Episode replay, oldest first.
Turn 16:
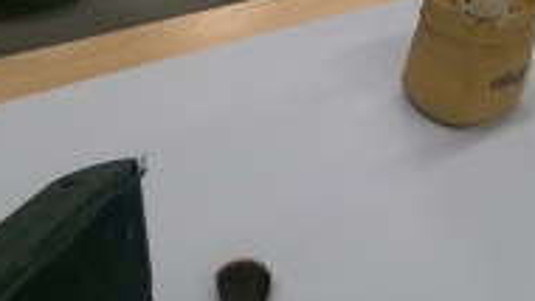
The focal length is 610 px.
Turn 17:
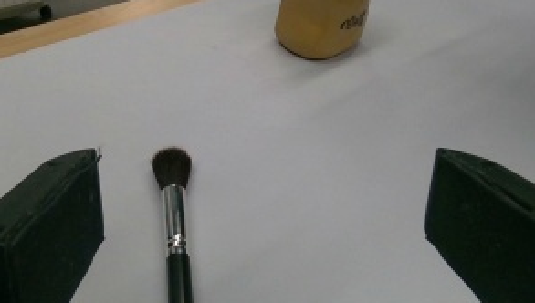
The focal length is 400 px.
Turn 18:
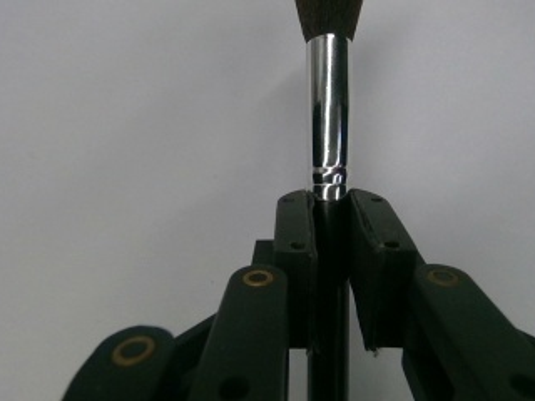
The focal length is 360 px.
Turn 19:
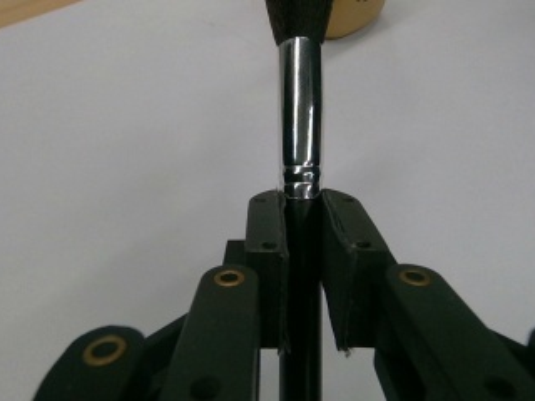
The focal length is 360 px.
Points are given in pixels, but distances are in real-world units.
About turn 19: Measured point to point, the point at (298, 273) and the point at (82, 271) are 5 inches apart.
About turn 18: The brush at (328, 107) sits 3 inches from the camera.
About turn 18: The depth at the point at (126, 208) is 6 inches.
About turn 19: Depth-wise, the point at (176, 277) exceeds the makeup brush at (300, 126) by 4 inches.
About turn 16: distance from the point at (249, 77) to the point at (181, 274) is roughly 7 inches
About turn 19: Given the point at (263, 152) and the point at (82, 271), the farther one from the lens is the point at (263, 152).
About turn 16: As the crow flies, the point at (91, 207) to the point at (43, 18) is 75 inches.
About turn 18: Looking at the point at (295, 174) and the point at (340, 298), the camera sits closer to the point at (340, 298).
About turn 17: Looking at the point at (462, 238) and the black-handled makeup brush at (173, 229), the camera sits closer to the point at (462, 238).
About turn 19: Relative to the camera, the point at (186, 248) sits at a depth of 7 inches.
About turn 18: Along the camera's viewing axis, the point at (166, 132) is 6 inches out.
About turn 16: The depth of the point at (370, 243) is 12 inches.
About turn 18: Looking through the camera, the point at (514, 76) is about 5 inches away.
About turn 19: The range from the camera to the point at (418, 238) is 8 inches.
